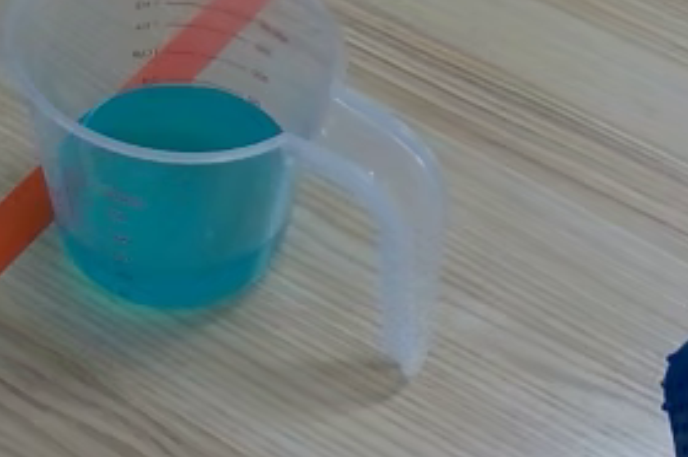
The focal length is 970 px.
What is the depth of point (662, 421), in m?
0.33
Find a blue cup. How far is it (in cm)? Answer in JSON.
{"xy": [180, 124], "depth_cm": 32.6}
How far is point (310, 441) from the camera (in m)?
0.31
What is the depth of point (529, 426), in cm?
32.1
